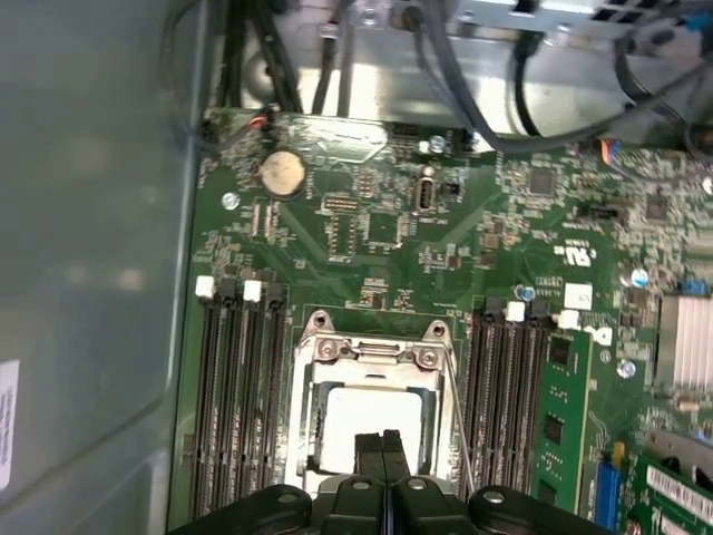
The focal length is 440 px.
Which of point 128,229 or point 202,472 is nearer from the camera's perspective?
point 128,229

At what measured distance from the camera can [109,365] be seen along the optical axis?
5.68 inches

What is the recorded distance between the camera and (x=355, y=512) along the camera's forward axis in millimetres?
95

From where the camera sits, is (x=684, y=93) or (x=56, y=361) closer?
(x=56, y=361)

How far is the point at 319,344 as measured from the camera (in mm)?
201

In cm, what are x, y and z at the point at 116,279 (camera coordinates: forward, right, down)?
(14.5, -7.8, 0.2)

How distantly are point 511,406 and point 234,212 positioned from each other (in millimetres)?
157

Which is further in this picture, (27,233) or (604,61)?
(604,61)

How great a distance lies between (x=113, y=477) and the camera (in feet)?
0.50

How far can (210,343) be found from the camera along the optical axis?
0.20 metres

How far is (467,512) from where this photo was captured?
10.4 cm

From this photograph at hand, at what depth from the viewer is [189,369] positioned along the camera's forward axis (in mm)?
203

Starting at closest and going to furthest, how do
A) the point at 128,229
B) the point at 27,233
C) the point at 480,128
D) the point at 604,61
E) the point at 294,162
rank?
the point at 27,233 → the point at 128,229 → the point at 480,128 → the point at 294,162 → the point at 604,61

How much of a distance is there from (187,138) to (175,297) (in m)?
0.07

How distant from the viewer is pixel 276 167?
0.660 feet

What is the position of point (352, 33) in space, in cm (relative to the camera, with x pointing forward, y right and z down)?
(22.3, -0.1, -12.1)

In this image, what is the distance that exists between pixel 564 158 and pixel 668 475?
14.2 cm

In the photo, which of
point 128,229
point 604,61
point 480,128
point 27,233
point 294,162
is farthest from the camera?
point 604,61

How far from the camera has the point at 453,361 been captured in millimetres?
205

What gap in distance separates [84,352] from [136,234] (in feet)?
0.15

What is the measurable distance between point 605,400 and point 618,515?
50mm

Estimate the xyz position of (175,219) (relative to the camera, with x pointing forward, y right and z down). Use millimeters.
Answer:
(191, -77, -23)

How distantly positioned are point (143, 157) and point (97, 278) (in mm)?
49
